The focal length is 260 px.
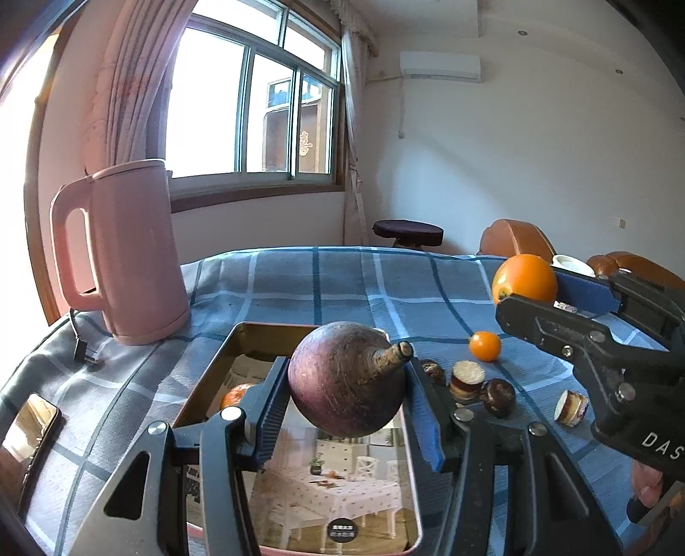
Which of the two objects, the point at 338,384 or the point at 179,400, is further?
the point at 179,400

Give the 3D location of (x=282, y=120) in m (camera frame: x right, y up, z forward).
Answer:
(-0.440, 1.238, 1.530)

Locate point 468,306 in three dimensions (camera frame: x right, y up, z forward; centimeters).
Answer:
(20.0, -1.9, 39.6)

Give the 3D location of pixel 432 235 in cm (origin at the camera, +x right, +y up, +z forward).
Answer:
(72.0, 48.5, 204.4)

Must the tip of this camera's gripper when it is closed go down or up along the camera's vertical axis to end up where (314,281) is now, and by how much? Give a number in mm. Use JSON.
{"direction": "up", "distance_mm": 56}

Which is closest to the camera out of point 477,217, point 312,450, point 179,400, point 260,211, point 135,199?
point 312,450

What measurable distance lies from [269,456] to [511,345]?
0.34m

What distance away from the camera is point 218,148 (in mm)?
1143

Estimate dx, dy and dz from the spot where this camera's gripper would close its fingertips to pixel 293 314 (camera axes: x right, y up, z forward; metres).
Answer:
(-0.070, 0.007, 0.224)

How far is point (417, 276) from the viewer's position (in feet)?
1.43

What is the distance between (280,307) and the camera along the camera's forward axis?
36.6 centimetres

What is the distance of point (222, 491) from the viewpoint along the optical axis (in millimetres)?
44

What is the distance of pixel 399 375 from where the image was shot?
0.10 meters

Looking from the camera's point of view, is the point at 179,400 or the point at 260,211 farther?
the point at 260,211

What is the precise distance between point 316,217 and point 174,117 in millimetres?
1365

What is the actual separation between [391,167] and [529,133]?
1.48 meters

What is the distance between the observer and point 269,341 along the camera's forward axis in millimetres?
258

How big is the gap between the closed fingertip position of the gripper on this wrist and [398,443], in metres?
0.10

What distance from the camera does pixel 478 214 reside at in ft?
7.30

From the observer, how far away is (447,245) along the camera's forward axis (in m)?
2.48

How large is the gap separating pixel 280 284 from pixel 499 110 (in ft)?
8.72

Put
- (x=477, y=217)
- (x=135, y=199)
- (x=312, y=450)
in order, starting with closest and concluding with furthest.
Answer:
(x=312, y=450), (x=135, y=199), (x=477, y=217)

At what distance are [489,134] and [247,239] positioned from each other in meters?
2.29

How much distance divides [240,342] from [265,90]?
1763mm

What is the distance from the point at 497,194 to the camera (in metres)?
2.06

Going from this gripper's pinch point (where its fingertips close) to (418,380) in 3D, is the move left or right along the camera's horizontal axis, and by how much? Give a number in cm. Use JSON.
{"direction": "right", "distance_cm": 2.9}

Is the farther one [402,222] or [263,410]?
[402,222]
